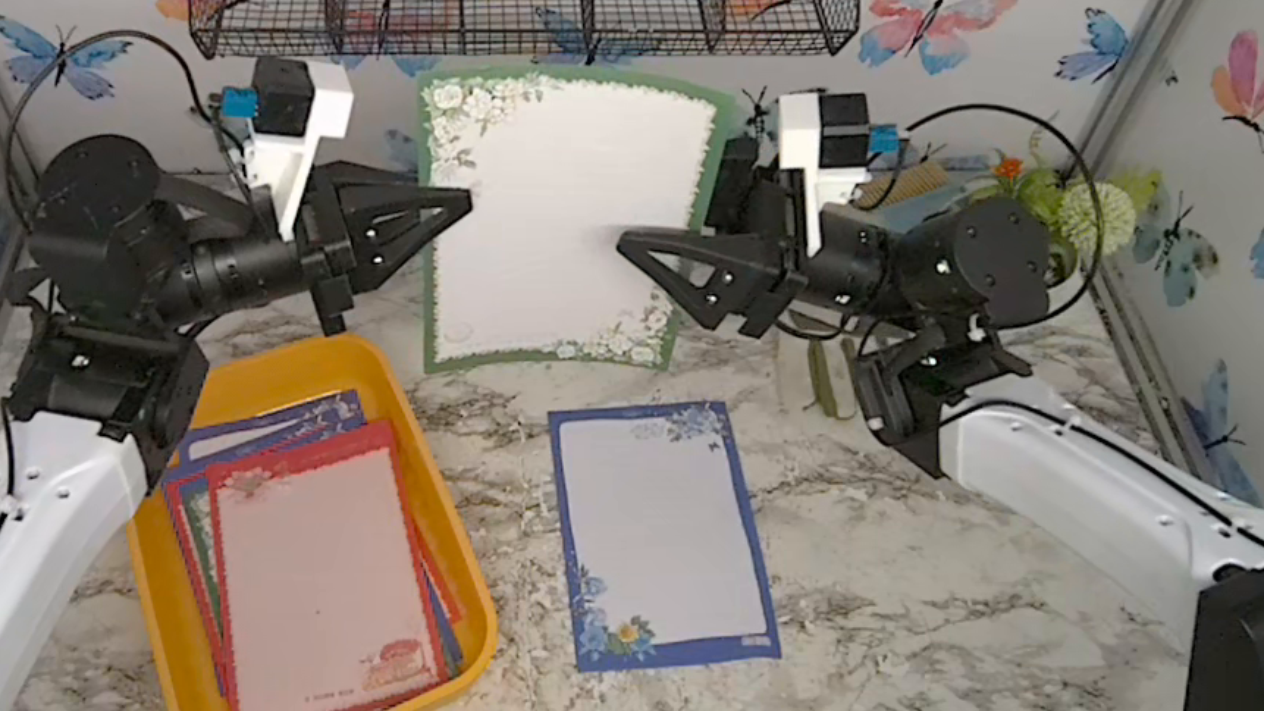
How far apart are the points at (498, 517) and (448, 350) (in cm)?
29.3
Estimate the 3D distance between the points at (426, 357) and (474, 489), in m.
0.292
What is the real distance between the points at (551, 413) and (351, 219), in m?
0.492
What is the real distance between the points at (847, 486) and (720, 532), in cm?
12.8
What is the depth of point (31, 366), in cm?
57.8
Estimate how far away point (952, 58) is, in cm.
116.6
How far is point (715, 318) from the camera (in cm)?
64.3
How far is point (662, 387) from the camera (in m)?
1.063
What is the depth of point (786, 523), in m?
0.973
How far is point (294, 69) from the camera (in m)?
0.556
